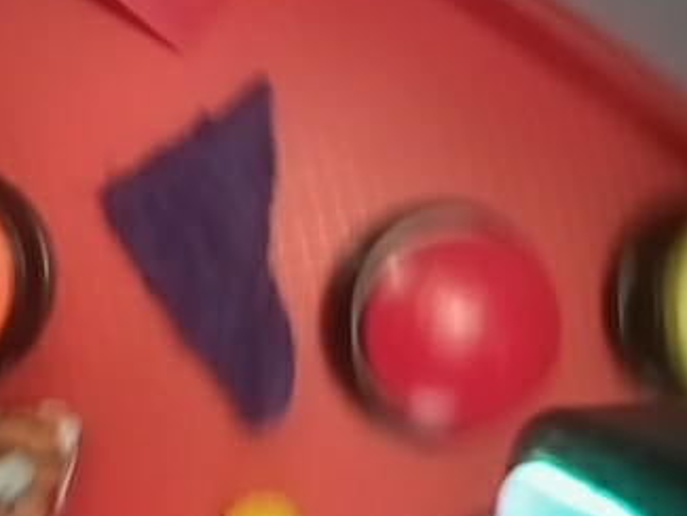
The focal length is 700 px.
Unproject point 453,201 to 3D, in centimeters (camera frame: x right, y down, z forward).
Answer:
(4.7, -2.4, 30.8)

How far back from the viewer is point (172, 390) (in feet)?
0.93

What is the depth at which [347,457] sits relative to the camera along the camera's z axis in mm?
298

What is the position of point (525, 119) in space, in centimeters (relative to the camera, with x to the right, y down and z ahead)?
(8.1, -6.1, 32.1)

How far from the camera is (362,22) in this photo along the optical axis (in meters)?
0.30

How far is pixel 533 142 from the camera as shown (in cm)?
32.1

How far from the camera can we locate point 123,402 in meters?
0.28

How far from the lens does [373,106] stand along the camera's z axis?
303 millimetres

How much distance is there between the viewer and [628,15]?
1.067 ft

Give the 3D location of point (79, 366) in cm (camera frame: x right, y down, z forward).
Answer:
(-10.7, 4.4, 27.3)

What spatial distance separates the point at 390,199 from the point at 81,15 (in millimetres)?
150

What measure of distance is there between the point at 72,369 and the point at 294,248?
0.10 m

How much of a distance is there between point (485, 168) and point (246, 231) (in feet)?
0.35

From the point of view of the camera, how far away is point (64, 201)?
0.894ft

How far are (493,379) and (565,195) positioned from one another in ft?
0.32

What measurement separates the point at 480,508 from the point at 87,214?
0.21m

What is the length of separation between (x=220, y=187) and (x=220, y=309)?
0.05 m

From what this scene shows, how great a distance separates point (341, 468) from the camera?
29.7 cm
